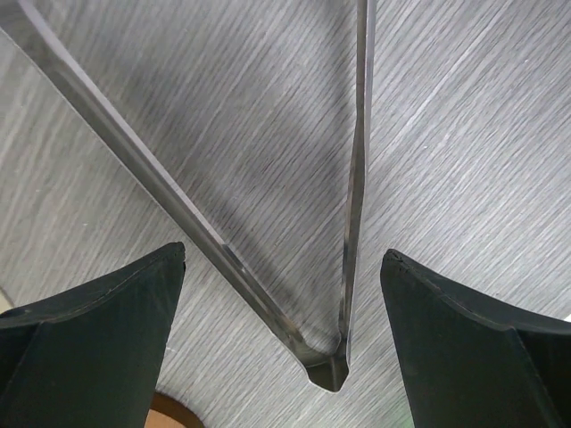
closer to viewer the spot at pixel (500, 163) vs the spot at pixel (542, 300) - the spot at pixel (500, 163)
deeper object, the spot at pixel (206, 399) vs the spot at pixel (442, 341) - the spot at pixel (206, 399)
the spot at pixel (203, 288) range from camera - 18 centimeters
camera range to the spot at pixel (51, 357) - 7 centimeters
the spot at pixel (82, 70) depth estimate - 14 centimeters
